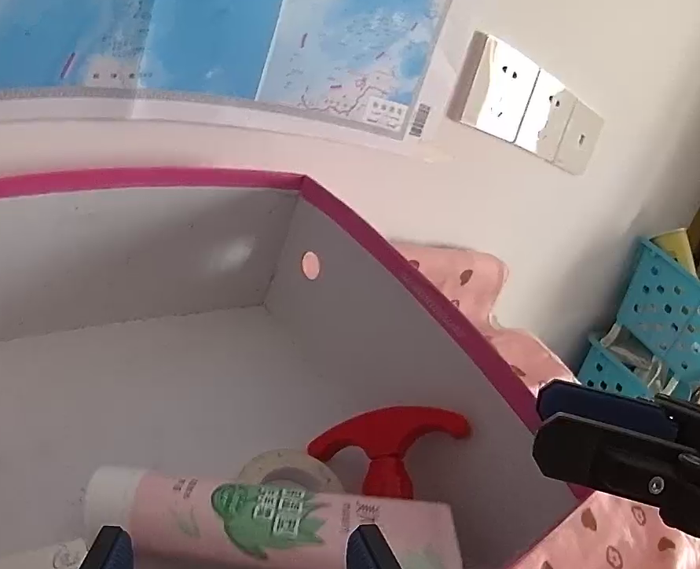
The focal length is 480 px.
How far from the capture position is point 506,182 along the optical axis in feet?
1.56

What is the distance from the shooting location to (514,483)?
195 mm

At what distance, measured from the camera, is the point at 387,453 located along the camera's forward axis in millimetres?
221

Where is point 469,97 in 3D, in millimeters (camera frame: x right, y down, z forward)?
(106, -162, 384)

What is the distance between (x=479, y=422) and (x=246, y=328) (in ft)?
0.56

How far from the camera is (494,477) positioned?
20.3 centimetres

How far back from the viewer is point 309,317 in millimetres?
308

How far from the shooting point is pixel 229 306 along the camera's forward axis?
0.33 meters

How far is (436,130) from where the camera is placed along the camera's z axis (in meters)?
0.39

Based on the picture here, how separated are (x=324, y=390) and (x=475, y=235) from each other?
280 millimetres

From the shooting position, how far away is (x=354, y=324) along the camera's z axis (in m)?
0.28

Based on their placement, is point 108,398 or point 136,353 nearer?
point 108,398

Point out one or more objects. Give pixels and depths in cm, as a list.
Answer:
- red T-shaped handle [386, 445]: 22.3 cm
- pink tube [280, 527]: 15.3 cm
- white tape roll [290, 472]: 22.6 cm
- pink box [52, 189]: 20.6 cm

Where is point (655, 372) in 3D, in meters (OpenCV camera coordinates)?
(0.573, 0.113, 0.761)

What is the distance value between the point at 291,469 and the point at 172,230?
150 mm

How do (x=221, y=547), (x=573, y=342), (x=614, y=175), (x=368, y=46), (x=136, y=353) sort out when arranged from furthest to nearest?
(x=573, y=342) → (x=614, y=175) → (x=368, y=46) → (x=136, y=353) → (x=221, y=547)

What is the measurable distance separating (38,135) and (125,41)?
7.0 centimetres

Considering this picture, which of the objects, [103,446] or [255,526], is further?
[103,446]
